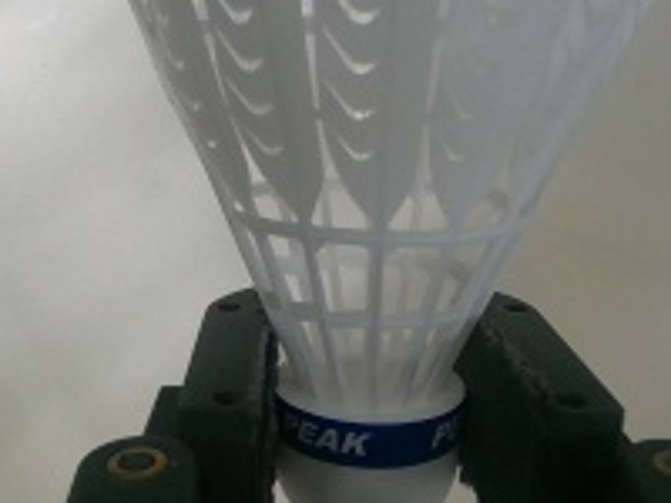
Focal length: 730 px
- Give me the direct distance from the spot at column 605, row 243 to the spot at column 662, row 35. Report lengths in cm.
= 5.3
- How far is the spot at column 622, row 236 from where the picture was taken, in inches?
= 6.2
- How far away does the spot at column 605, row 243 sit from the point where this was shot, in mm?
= 163
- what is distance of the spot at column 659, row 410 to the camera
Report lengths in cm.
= 14.4
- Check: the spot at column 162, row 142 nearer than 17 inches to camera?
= Yep.
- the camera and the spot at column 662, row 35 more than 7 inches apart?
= Nope.
